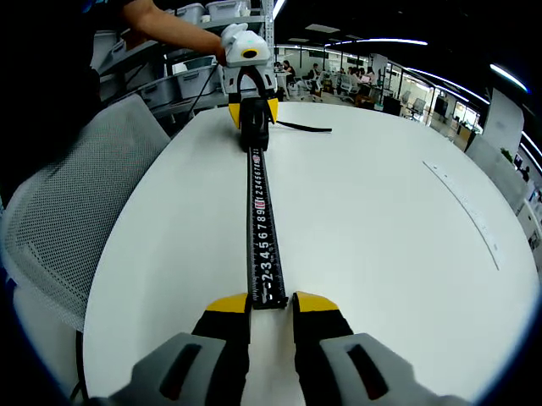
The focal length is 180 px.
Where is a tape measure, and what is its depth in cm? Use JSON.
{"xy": [266, 283], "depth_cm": 12.1}
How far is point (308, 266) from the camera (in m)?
0.145
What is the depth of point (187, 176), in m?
0.243
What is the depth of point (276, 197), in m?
0.206
